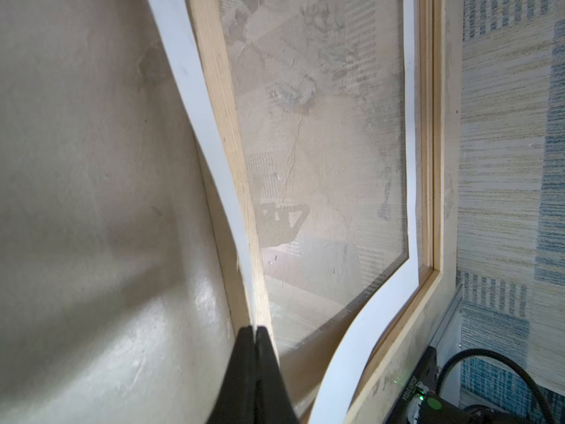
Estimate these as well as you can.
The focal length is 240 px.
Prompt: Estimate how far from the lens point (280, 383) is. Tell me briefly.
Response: The camera is separated from point (280, 383) by 0.067 meters.

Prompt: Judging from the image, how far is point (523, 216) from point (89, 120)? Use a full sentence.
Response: The real-world distance between point (523, 216) and point (89, 120) is approximately 0.646 meters.

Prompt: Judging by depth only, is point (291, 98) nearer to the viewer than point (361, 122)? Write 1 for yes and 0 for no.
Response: 1

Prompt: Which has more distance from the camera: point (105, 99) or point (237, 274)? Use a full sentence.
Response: Ranking point (237, 274) and point (105, 99) by depth, the farther comes out as point (237, 274).

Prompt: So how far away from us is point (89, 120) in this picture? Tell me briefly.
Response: From the lens, point (89, 120) is about 0.082 meters away.

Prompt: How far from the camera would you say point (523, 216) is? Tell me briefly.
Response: Point (523, 216) appears at a camera distance of 0.485 meters.

